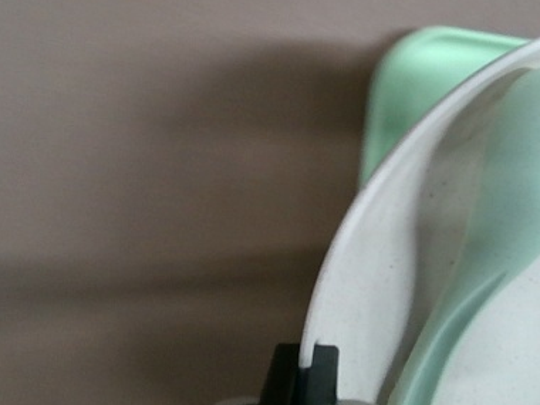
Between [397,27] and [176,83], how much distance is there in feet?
0.33

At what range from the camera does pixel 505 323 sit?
18.6 centimetres

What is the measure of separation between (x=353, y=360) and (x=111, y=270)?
0.12 metres

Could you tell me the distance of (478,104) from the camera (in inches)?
5.98

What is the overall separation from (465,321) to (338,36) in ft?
0.44

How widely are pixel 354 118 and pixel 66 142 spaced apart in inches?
4.73

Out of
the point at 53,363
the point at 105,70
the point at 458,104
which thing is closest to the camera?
the point at 458,104

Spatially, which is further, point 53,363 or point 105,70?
point 53,363

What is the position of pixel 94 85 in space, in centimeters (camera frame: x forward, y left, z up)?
(22.1, 6.7, 4.5)

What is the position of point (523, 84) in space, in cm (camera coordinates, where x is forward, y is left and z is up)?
(14.9, -7.3, 3.4)

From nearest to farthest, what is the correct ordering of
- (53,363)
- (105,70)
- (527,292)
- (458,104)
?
(458,104) → (527,292) → (105,70) → (53,363)

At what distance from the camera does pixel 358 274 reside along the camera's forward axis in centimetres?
16.2

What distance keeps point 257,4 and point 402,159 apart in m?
0.11

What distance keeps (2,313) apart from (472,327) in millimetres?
182

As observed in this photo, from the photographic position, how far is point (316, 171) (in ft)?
0.82

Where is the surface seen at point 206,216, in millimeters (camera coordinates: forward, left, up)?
(243, 27, -6)

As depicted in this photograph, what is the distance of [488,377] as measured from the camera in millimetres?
190

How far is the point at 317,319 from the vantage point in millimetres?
154

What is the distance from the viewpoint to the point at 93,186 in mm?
230

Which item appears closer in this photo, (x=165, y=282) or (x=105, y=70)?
(x=105, y=70)

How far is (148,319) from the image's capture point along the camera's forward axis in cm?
24.8

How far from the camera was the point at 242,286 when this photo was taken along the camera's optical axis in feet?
0.83

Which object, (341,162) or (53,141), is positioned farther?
(341,162)
